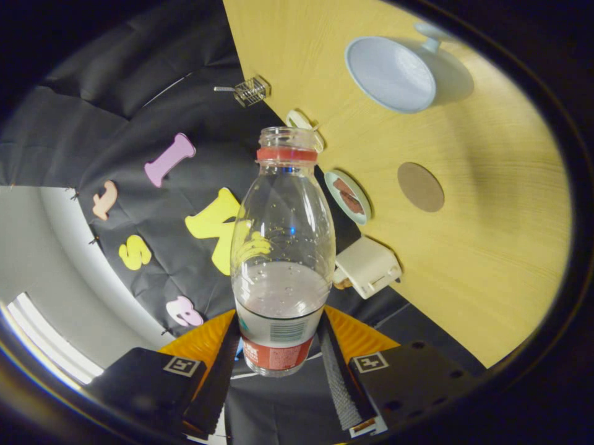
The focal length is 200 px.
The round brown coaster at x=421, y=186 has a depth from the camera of 13.1 in.
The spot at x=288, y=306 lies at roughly 3.8 in from the camera.
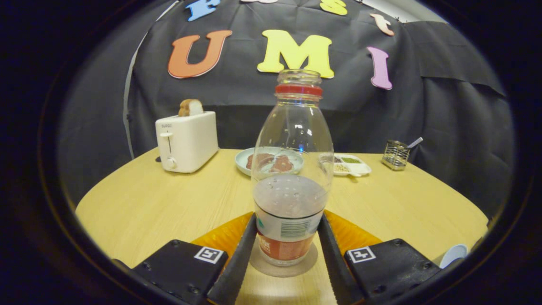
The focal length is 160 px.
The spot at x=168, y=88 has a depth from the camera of 21.2 in.
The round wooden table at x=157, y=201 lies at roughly 9.9 in from the camera.
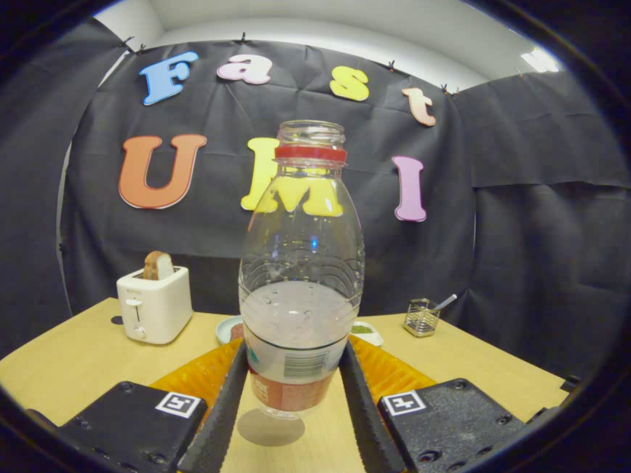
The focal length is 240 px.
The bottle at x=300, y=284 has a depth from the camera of 3.6 in.
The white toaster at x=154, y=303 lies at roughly 14.6 in from the camera.
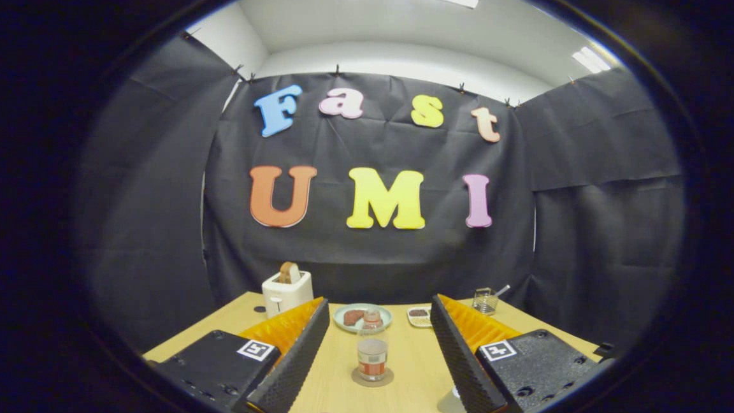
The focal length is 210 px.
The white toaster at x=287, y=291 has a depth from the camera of 20.4 in.
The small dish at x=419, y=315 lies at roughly 24.1 in from the camera.
